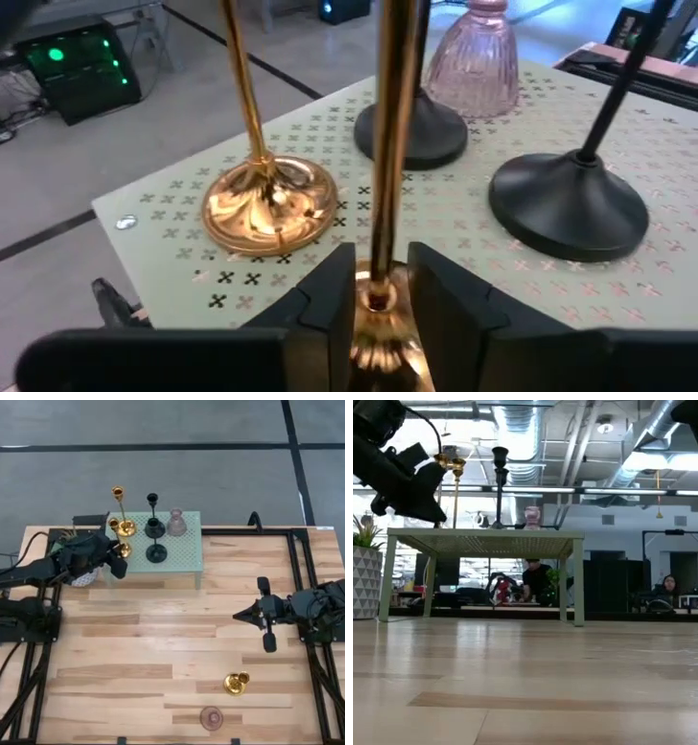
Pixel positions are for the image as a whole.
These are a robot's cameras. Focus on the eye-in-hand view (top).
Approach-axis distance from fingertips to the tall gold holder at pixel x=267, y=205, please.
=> 5.5 cm.
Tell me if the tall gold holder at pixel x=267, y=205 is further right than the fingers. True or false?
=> false
